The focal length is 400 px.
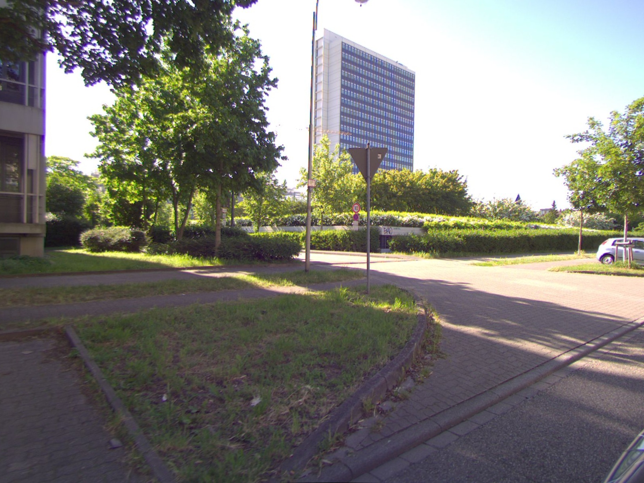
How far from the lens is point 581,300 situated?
9136 millimetres

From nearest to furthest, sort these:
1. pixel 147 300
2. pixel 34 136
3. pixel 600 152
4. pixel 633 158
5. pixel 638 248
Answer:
1. pixel 147 300
2. pixel 34 136
3. pixel 633 158
4. pixel 600 152
5. pixel 638 248

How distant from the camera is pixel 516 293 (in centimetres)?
968

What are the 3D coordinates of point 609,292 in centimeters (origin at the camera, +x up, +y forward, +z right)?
(-134, 1067, 781)

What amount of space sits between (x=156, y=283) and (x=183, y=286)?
0.60 m

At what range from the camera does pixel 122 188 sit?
69.5 ft

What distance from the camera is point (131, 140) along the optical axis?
65.2ft

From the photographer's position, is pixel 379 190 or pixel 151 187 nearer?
pixel 151 187

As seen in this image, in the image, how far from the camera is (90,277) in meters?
9.59

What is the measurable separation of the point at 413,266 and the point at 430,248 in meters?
6.45

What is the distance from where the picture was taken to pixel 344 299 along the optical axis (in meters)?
7.48

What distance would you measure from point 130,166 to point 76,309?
13349 millimetres

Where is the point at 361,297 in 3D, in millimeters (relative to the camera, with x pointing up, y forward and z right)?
(-1024, 7624, 763)

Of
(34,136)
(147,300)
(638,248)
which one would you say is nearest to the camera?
(147,300)

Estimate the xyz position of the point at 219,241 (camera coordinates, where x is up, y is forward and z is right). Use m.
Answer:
(0.00, 14.09, -3.59)

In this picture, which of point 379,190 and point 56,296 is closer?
point 56,296

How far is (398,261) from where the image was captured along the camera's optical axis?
1761 centimetres

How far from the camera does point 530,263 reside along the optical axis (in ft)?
58.8

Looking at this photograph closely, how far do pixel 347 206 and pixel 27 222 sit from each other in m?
17.4

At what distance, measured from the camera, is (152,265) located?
1158cm

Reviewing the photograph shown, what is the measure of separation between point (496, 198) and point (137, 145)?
5331 centimetres

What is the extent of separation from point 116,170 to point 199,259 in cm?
1085

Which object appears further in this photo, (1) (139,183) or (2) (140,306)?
(1) (139,183)
